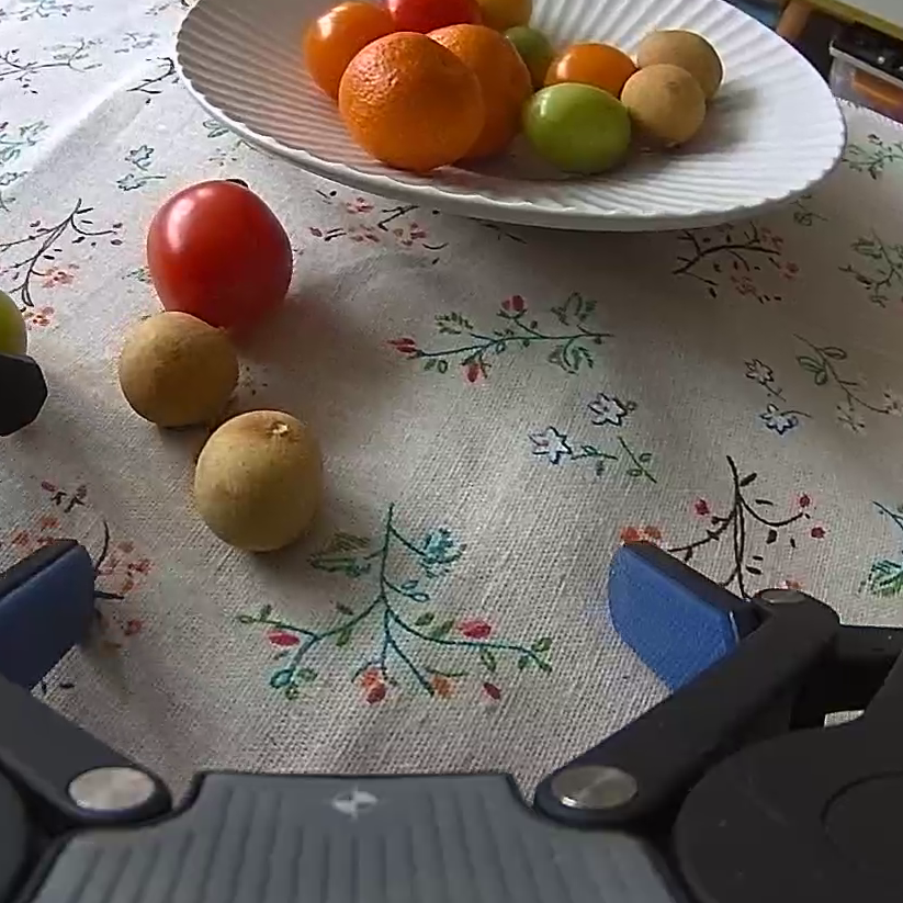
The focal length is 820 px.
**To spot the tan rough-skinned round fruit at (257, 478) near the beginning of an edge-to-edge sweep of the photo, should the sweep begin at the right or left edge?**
left

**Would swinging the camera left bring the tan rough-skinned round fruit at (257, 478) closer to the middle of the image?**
yes

